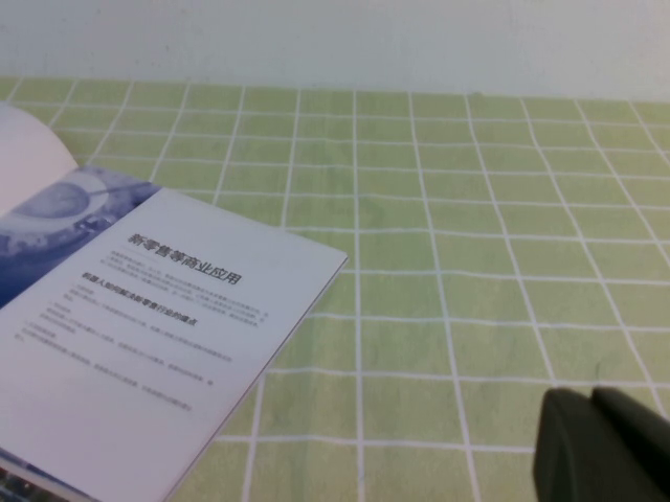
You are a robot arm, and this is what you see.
Tell which is farther away: pixel (275, 361) or pixel (24, 134).

pixel (24, 134)

Okay, how far behind pixel (152, 356) does pixel (536, 118) sit?

~230 mm

delta depth pixel (523, 128) vs pixel (195, 476)?

~264 mm

I'd like to know the distance between pixel (536, 118) and pixel (152, 356).

~388 mm

From this vantage point, how far off is pixel (77, 146)?

~478 mm

Find the real distance, not the image one, between pixel (523, 128) and pixel (195, 476).

~397 mm

